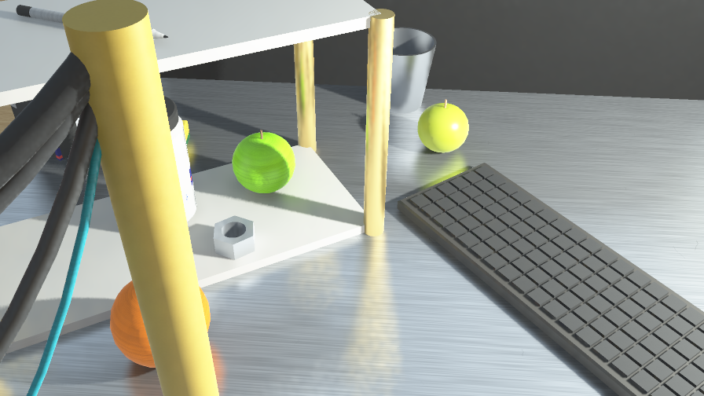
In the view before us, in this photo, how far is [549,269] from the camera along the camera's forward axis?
2.131 feet

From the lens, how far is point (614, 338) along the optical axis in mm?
584

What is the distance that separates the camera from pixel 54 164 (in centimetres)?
80.7

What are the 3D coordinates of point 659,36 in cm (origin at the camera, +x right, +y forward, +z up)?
(54.1, 119.1, 28.4)

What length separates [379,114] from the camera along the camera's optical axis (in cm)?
61.9

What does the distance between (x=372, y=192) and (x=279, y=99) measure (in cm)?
31.2

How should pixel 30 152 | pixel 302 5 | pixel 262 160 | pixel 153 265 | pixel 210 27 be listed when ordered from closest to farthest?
1. pixel 30 152
2. pixel 153 265
3. pixel 210 27
4. pixel 302 5
5. pixel 262 160

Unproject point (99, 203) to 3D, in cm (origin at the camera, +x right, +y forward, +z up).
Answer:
(-27.4, 73.4, -0.6)

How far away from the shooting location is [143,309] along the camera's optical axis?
26.0 cm

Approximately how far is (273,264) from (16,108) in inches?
15.21

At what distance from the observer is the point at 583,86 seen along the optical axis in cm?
126.1

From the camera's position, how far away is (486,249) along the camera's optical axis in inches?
26.44

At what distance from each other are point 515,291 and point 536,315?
0.101 feet

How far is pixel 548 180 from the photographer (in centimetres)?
79.1

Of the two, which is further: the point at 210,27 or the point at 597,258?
the point at 597,258

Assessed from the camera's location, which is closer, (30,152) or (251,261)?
(30,152)

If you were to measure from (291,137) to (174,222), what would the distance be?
62.8 centimetres
